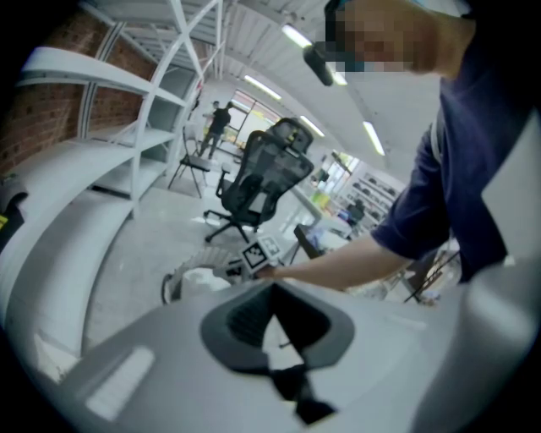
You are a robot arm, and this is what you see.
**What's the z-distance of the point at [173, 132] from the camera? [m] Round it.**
I'd estimate 1.26 metres.

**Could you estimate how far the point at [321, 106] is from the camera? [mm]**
Looks like 2716 millimetres.

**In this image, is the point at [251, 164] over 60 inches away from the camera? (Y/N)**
N

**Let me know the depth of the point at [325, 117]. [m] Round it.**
It's roughly 3.11 metres from the lens.

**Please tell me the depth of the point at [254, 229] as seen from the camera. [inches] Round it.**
Its depth is about 61 inches.

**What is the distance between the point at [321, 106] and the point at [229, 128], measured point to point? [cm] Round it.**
roughly 336 centimetres

